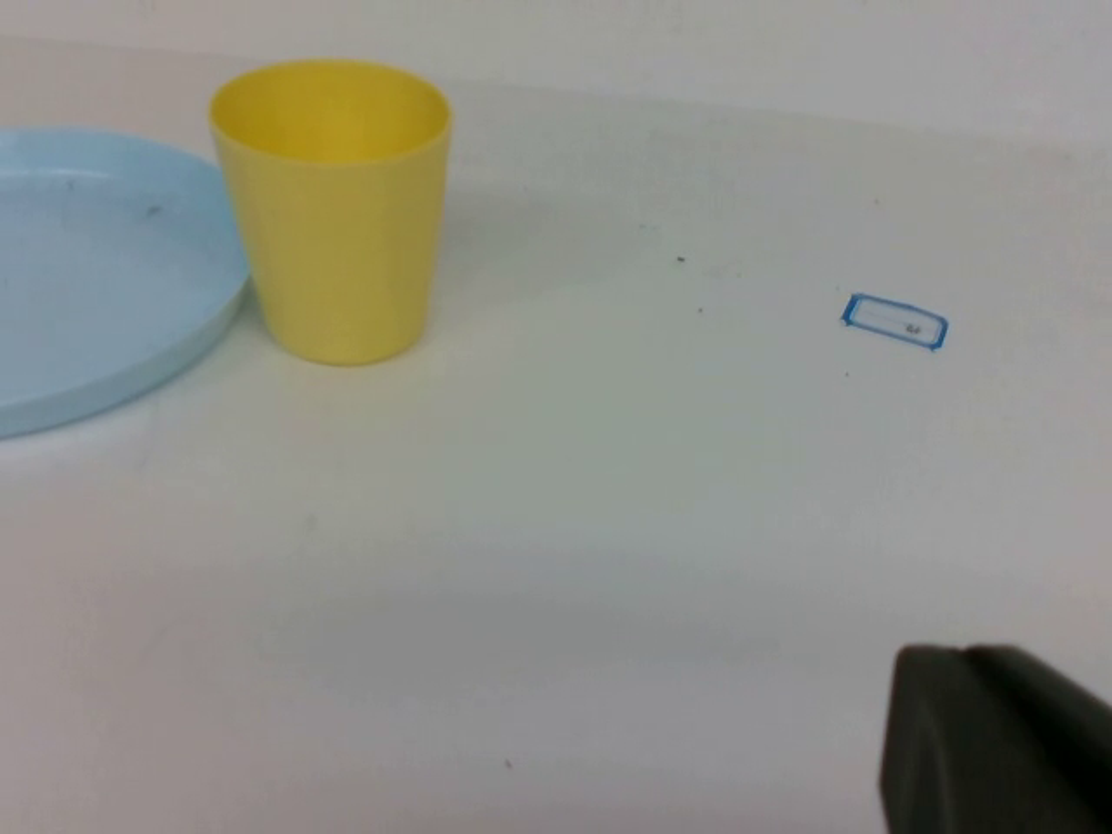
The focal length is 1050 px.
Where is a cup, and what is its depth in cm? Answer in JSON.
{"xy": [334, 209], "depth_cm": 32.6}
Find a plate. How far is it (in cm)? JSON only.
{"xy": [87, 280], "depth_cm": 40.3}
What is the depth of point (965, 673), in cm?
10.4
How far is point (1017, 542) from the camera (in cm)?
33.5
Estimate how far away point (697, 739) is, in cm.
27.7
